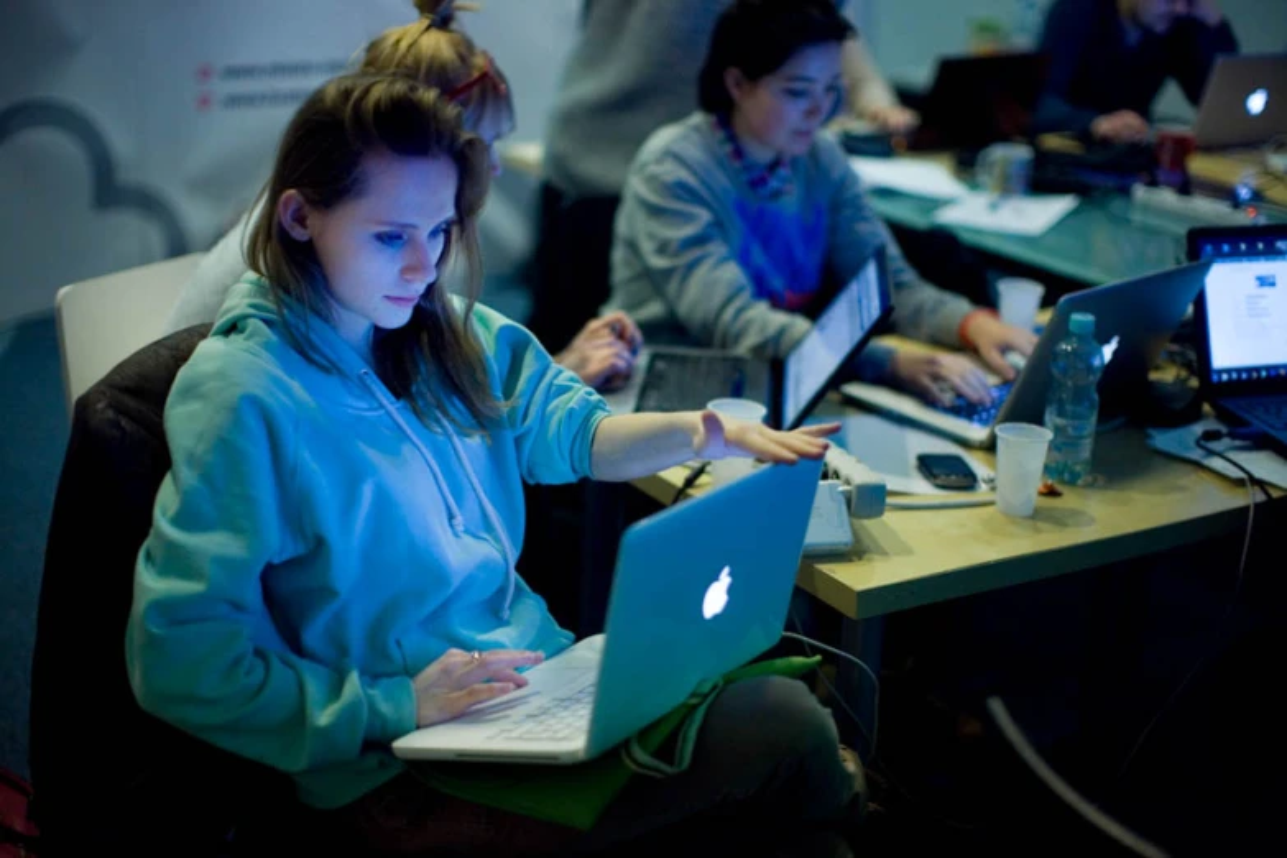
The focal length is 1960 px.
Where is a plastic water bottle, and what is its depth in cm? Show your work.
Location: (1074, 400)
Opposite edges: (1067, 484), (1082, 313)
Span in pixels = √((1082 - 1067)² + (484 - 313)²) = 172 px
True span ≈ 18.1 cm
Distance from the camera = focal length · true span / span in pixels = 1960 · 18.1 / 172 = 206.3 cm
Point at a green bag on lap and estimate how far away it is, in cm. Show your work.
Location: (600, 771)
Opposite edges: (449, 794), (821, 659)
Span in pixels = √((821 - 449)² + (794 - 659)²) = 396 px
True span ≈ 33.2 cm
Distance from the camera = focal length · true span / span in pixels = 1960 · 33.2 / 396 = 164.3 cm
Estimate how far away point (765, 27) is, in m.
2.407
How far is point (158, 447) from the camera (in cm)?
168.4
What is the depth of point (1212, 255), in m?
2.198
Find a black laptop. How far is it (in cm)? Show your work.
Location: (761, 375)
Opposite edges: (617, 411), (890, 313)
Span in pixels = √((890 - 617)² + (411 - 313)²) = 290 px
True span ≈ 32.9 cm
Distance from the camera = focal length · true span / span in pixels = 1960 · 32.9 / 290 = 222.4 cm
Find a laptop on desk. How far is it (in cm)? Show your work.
Location: (653, 625)
Opposite edges: (400, 756), (821, 470)
Span in pixels = √((821 - 400)² + (756 - 470)²) = 509 px
True span ≈ 42.5 cm
Distance from the camera = focal length · true span / span in pixels = 1960 · 42.5 / 509 = 163.7 cm
